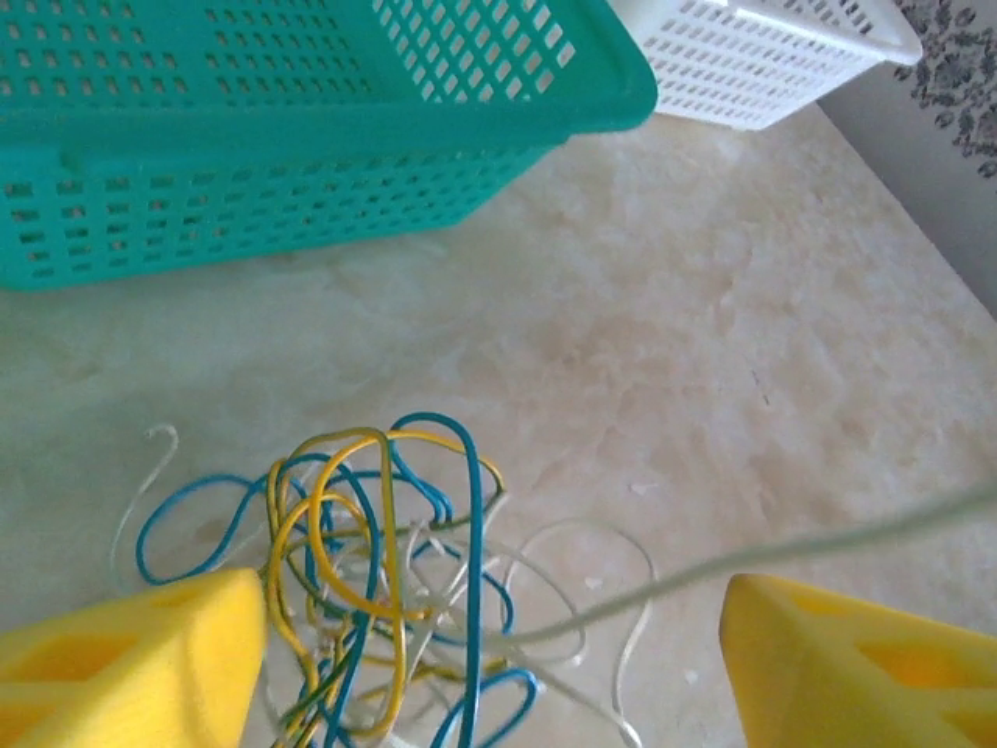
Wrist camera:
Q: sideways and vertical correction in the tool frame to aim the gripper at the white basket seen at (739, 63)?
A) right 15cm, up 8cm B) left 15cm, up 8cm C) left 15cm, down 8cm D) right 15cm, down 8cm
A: A
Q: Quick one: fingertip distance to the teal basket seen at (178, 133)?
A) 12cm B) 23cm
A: A
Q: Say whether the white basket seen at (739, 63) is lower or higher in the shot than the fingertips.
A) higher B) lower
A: A
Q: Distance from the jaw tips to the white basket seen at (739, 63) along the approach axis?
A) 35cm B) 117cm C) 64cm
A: A
